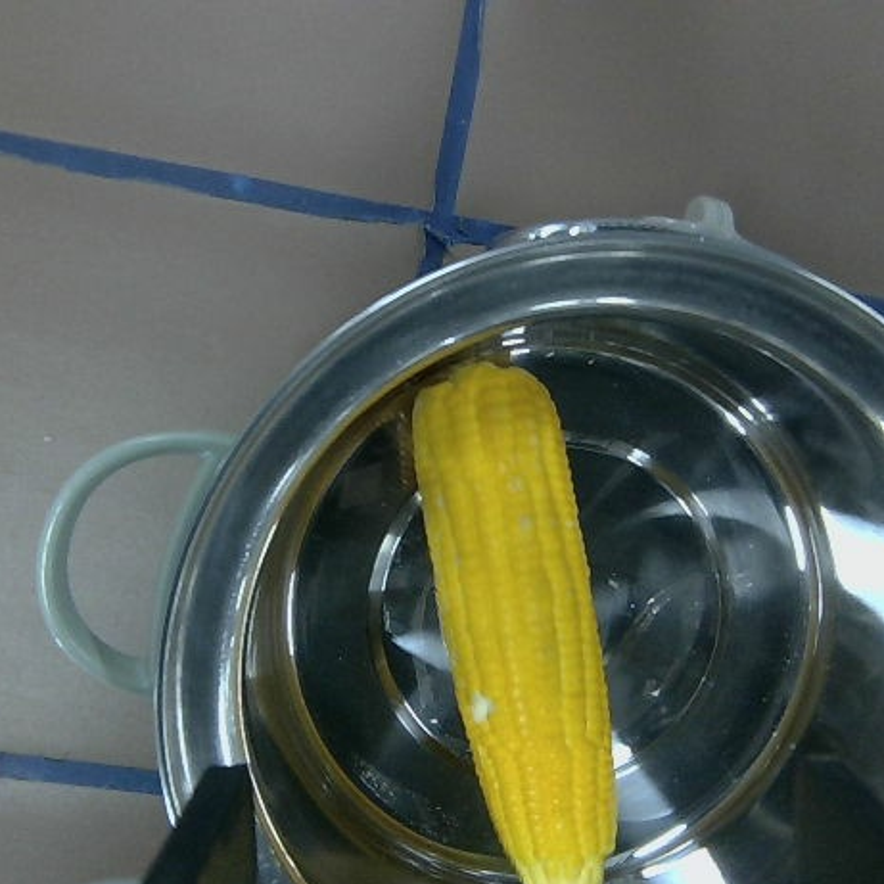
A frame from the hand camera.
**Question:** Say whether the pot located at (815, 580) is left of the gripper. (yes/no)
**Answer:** no

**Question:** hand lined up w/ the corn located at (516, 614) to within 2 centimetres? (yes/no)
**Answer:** yes

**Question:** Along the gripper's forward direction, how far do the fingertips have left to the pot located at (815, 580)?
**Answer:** 15.3 centimetres

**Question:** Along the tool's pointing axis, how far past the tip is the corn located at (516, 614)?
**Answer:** 10.8 centimetres

